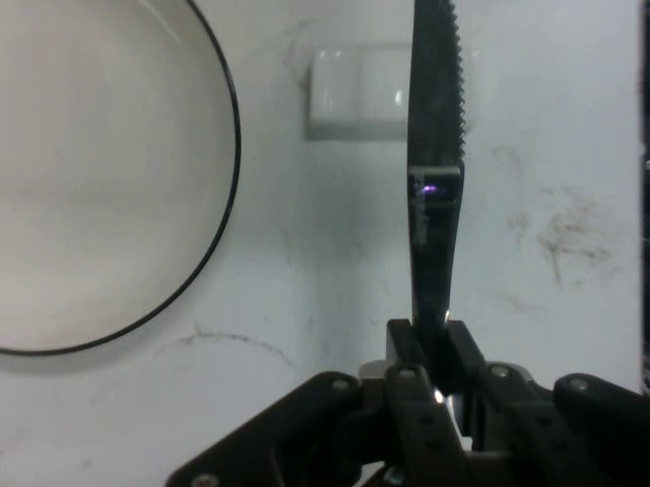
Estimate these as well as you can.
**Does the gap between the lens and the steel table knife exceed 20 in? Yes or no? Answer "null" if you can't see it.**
No.

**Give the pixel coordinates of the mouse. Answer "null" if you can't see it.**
null

